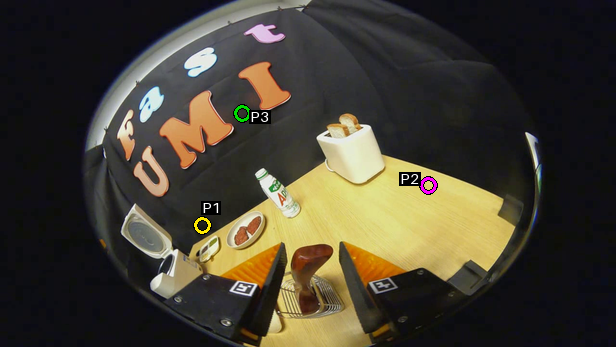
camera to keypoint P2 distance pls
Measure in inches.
approximately 10.7 in
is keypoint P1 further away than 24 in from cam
yes
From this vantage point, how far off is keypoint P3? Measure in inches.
approximately 23.7 in
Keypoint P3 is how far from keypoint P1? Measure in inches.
approximately 31.3 in
